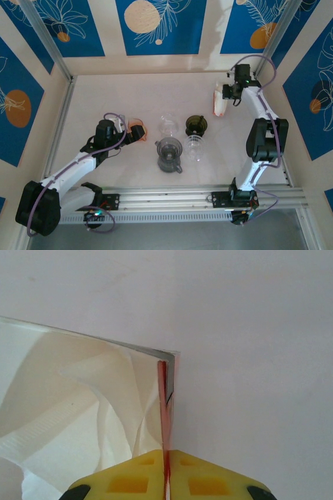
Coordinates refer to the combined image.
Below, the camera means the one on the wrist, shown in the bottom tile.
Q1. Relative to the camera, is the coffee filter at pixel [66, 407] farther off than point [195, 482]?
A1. Yes

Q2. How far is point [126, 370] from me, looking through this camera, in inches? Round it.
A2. 10 inches, roughly.

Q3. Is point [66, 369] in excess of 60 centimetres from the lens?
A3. No

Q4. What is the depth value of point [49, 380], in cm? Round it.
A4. Somewhere near 25 centimetres.

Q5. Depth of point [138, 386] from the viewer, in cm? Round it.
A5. It's about 24 centimetres away.

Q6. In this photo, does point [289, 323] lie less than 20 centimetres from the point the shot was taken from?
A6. No

